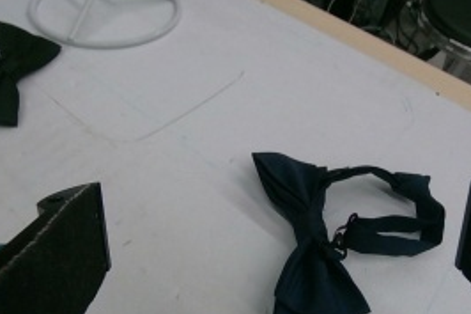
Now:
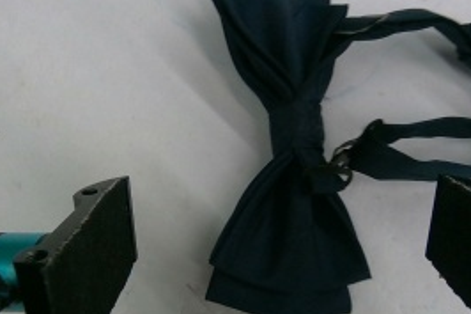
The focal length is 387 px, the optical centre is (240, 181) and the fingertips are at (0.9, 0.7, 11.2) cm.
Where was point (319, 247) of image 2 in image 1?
[335, 292]
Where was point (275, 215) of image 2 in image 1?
[306, 274]
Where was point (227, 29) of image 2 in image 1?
[264, 179]
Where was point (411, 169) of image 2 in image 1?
[382, 244]
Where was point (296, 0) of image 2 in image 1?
[299, 165]
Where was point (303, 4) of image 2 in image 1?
[303, 167]
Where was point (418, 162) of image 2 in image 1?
[382, 239]
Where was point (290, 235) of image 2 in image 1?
[317, 283]
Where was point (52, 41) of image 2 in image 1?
[161, 191]
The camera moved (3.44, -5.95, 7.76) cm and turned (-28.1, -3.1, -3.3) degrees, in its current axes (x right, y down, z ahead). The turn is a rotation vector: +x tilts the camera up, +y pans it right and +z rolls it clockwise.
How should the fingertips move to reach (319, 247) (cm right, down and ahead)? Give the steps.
Match in image 1: (335, 292)
Lens distortion: small
Corrected for the turn = (335, 292) rotated by (28.1, 3.1, 3.3) degrees = (355, 104)
Disparity in y = 104 − 247 = -143 px
Pixels from centre = 104 − 181 = -77 px
Depth = (focal length × move down − pixels from centre × move ahead) ÷ disparity = (387 × (-5.95) − (-77) × 7.76) ÷ (-143) = (-2302.65 − (-597.52)) ÷ (-143) = -1705.13 ÷ (-143) = 11.9 cm
Right of the camera = (x − centre x) × depth ÷ focal length = (319 − 240) × 11.9 ÷ 387 = 2.4 cm
Down from the camera = (y − centre y) × depth ÷ focal length = (247 − 181) × 11.9 ÷ 387 = 2.0 cm
Offset = (right, down, depth) − fingertips = (2.4, 2.0, 11.9) − (0.9, 0.7, 11.2) = (1.5, 1.3, 0.7) cm
Between the fingers? maybe
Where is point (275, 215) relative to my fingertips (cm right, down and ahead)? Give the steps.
Match in image 1: (306, 274)
Lens distortion: small
Corrected for the turn = (306, 274) rotated by (28.1, 3.1, 3.3) degrees = (328, 85)
Disparity in y = 85 − 215 = -130 px
Pixels from centre = 85 − 181 = -96 px
Depth = (focal length × move down − pixels from centre × move ahead) ÷ disparity = (387 × (-5.95) − (-96) × 7.76) ÷ (-130) = (-2302.65 − (-744.96)) ÷ (-130) = -1557.69 ÷ (-130) = 12.0 cm
Right of the camera = (x − centre x) × depth ÷ focal length = (275 − 240) × 12.0 ÷ 387 = 1.1 cm
Down from the camera = (y − centre y) × depth ÷ focal length = (215 − 181) × 12.0 ÷ 387 = 1.1 cm
Offset = (right, down, depth) − fingertips = (1.1, 1.1, 12.0) − (0.9, 0.7, 11.2) = (0.2, 0.4, 0.8) cm
Between the fingers? maybe
